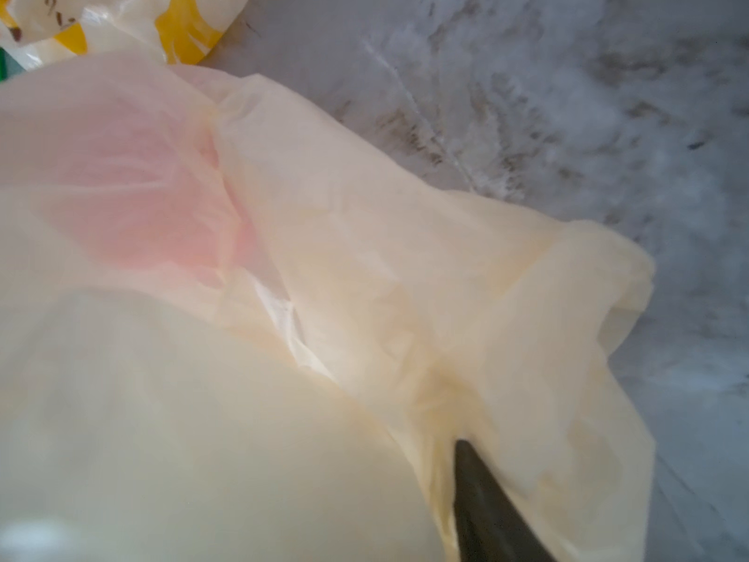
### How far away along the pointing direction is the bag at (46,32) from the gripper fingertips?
4.4 in.

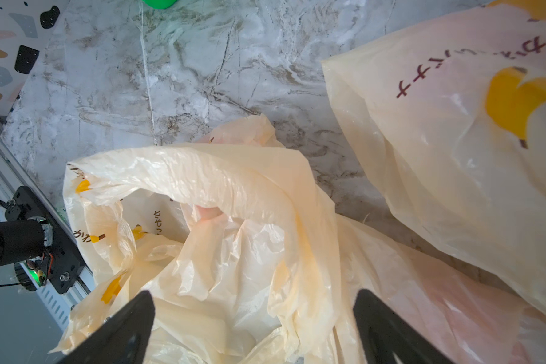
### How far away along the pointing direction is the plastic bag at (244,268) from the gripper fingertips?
3.9 in.

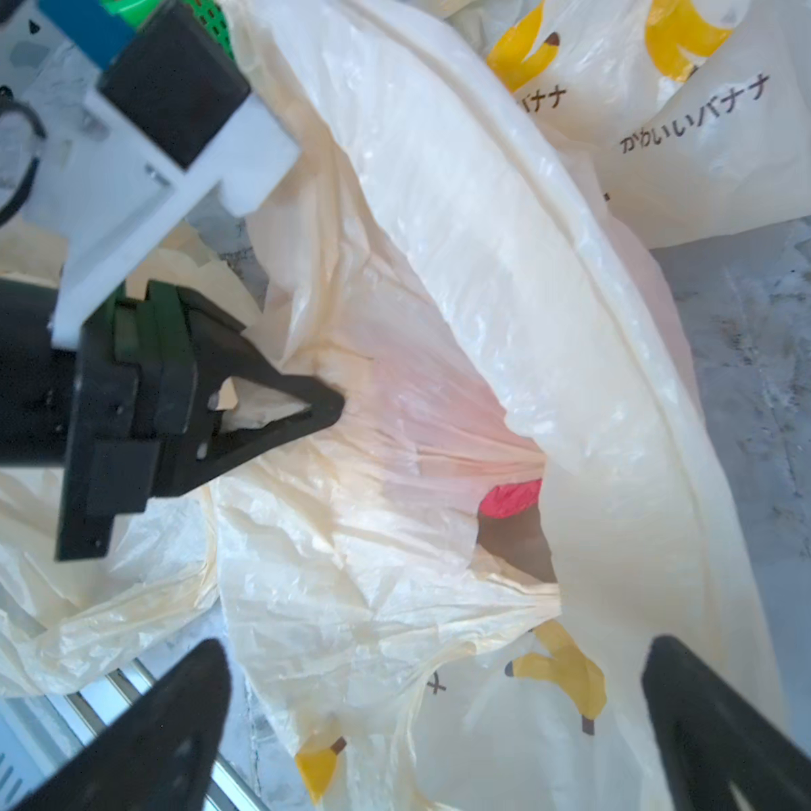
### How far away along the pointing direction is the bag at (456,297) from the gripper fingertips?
2.8 in.

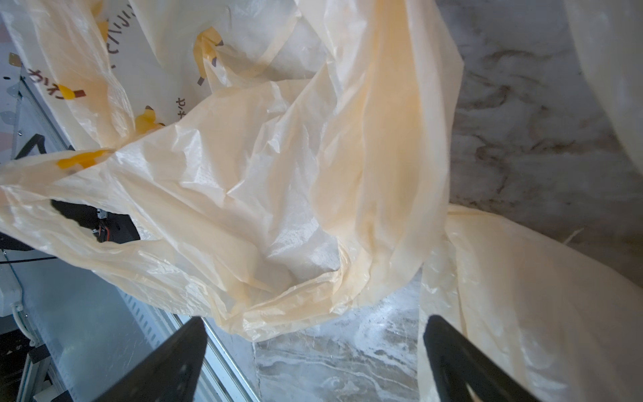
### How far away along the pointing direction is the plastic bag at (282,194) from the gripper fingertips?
3.6 in.

